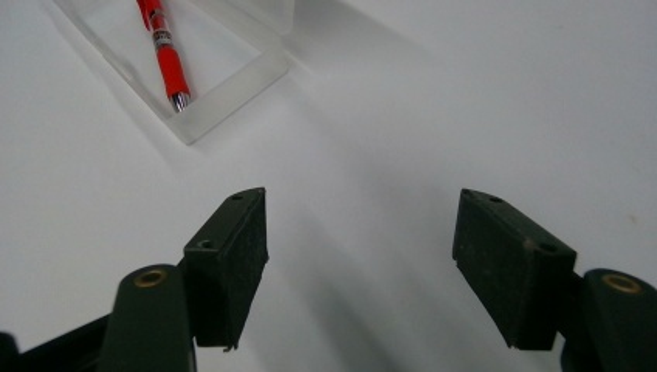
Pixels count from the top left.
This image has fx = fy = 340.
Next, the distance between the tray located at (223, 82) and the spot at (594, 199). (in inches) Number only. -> 6.6
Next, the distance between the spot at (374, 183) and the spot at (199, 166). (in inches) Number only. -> 3.3
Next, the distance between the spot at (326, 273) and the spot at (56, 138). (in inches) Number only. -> 6.7
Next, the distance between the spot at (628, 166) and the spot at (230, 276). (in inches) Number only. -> 6.1
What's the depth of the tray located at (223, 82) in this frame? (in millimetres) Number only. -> 165
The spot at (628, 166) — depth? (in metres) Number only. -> 0.133
